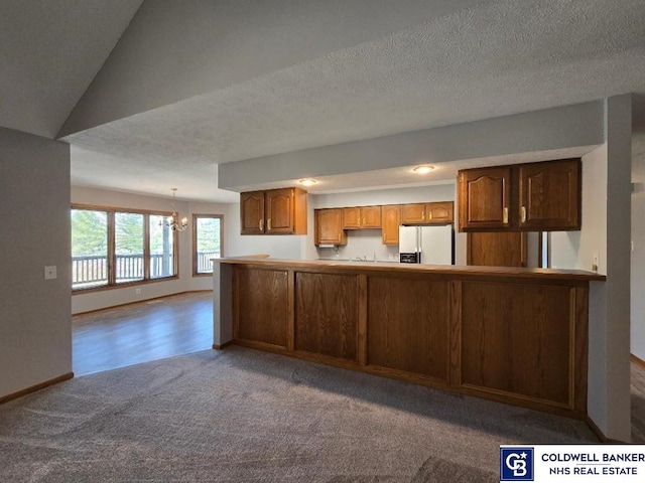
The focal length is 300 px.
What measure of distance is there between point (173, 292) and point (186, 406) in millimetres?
5672

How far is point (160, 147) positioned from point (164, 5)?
1320mm

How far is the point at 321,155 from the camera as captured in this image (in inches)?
128

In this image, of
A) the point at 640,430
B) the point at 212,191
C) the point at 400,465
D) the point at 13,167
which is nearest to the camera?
the point at 400,465

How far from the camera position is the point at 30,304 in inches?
108

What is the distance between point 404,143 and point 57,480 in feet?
11.1

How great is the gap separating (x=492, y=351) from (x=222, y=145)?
3.20m

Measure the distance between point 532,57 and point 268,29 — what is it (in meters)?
1.46

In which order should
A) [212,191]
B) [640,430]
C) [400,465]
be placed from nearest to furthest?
[400,465], [640,430], [212,191]

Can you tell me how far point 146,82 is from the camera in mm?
2240

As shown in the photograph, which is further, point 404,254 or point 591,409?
point 404,254

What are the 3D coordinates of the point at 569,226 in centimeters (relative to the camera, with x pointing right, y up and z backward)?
(199, 12, -242)

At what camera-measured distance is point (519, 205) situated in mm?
2596

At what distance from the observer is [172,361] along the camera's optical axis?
134 inches

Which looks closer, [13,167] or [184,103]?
[184,103]

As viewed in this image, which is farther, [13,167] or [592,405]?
[13,167]

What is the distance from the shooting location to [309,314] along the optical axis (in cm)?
346

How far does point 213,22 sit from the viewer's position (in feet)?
6.38

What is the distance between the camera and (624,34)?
4.66 feet

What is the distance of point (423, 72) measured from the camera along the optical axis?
174cm

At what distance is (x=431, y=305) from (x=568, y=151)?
1.63 m

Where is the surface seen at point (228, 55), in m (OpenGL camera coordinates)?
(-0.58, 1.15, -1.87)

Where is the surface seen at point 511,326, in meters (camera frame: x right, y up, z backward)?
(1.59, -0.72, -2.54)
